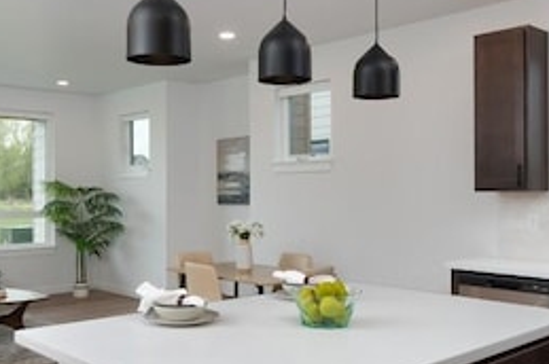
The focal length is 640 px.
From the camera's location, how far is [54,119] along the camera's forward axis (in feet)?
27.8

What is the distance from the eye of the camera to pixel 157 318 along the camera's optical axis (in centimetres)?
222

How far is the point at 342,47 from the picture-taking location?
556cm

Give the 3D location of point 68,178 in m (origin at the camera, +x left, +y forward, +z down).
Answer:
(2.80, 8.58, -0.04)

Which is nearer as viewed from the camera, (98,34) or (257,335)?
(257,335)

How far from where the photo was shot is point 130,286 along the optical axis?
8.30 metres

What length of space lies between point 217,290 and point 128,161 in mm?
4067

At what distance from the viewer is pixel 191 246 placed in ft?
25.6

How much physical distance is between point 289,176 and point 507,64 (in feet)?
7.99

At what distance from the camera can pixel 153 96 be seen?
786 cm

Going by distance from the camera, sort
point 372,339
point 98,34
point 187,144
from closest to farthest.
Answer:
point 372,339 → point 98,34 → point 187,144

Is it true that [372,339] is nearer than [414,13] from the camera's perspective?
Yes

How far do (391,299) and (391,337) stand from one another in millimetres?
715

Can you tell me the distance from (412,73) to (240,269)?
7.27 ft

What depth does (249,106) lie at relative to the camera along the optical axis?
7.00m

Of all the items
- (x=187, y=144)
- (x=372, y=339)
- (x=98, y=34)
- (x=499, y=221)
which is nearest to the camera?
(x=372, y=339)

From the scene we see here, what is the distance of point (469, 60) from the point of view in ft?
15.3

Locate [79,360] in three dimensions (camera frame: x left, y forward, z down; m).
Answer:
(0.54, 1.73, 0.49)

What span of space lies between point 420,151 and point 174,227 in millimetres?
3646

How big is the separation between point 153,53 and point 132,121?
6.61m

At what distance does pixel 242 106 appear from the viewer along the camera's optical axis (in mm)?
7451

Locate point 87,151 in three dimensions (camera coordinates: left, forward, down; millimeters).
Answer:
(2603, 8787, -429)

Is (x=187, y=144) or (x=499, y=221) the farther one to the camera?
(x=187, y=144)
